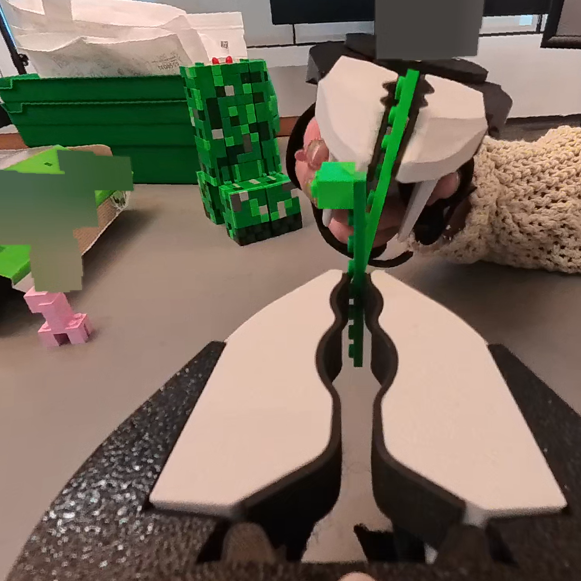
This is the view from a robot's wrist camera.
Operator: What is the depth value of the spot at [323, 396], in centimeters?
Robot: 8.1 centimeters
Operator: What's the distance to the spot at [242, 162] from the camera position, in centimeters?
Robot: 40.9 centimeters
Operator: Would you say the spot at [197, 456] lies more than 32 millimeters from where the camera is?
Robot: yes
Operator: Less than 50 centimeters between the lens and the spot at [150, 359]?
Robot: yes
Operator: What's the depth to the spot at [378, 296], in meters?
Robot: 0.111 meters
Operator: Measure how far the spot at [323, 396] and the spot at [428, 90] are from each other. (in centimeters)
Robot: 13.7 centimeters
